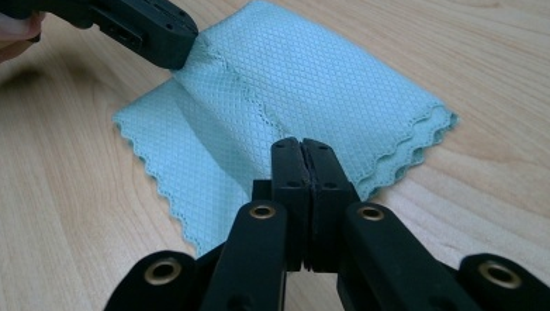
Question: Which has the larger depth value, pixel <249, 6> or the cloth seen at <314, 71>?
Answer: Pixel <249, 6>

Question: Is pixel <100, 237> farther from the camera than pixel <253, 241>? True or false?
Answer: True

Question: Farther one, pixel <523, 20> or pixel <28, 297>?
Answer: Pixel <523, 20>

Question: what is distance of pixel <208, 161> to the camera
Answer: 14.4 cm

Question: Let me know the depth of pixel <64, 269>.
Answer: 13.0 cm

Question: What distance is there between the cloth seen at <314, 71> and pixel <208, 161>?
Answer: 6.9 cm

